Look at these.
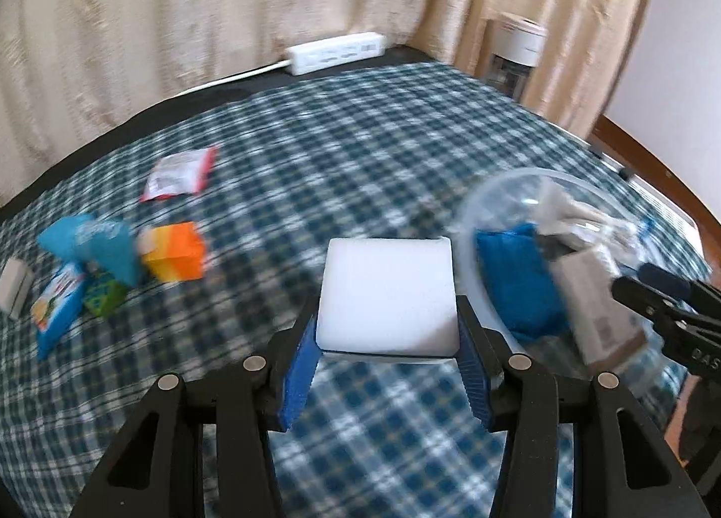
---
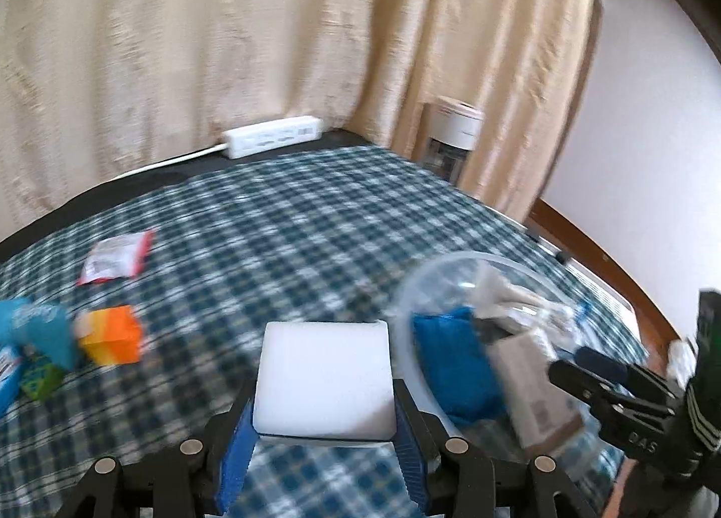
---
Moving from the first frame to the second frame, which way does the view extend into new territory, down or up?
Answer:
Up.
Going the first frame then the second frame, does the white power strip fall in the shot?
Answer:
Yes.
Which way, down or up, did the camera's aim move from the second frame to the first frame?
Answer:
Down.
